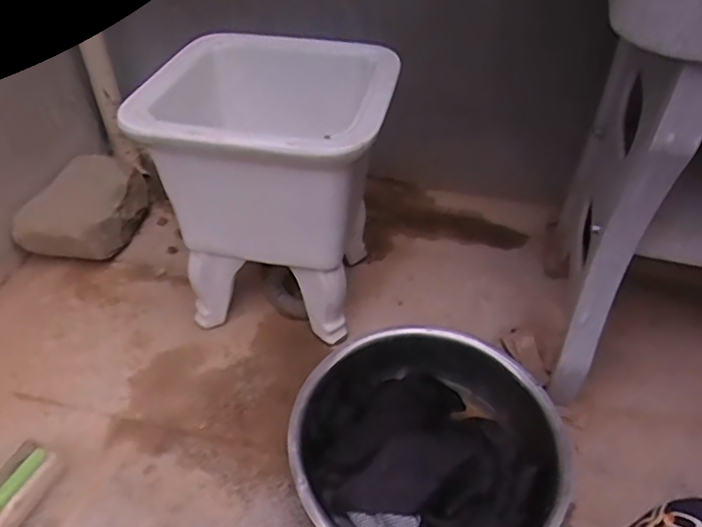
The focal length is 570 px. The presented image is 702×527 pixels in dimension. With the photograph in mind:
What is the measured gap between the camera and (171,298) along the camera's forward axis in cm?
100.1

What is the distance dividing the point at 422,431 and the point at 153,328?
0.499 metres

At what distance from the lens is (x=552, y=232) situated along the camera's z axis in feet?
3.528

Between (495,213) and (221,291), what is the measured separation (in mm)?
589

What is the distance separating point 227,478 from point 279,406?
5.07 inches

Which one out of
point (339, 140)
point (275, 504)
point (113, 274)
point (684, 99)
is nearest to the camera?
point (684, 99)

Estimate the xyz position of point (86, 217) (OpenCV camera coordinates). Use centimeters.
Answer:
(-45.9, -8.1, 99.9)

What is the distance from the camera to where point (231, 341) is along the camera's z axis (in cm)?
94.4

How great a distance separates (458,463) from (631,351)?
0.399 metres

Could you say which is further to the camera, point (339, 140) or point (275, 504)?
point (275, 504)

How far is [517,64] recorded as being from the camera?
106.7 cm

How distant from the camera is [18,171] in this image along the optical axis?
41.36 inches

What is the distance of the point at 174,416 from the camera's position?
2.789ft

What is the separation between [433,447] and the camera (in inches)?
26.64

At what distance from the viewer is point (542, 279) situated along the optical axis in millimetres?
1029

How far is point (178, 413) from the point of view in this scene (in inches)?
33.59

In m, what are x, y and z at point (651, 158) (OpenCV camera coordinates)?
(0.289, -0.101, 0.554)

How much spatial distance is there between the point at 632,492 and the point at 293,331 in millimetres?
540

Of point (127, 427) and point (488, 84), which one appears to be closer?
point (127, 427)

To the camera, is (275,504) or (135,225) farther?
(135,225)

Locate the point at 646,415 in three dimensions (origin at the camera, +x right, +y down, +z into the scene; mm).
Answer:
(433, 223, 841)

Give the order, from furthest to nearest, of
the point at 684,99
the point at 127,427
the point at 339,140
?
the point at 127,427 > the point at 339,140 > the point at 684,99

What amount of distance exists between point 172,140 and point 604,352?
2.326 ft
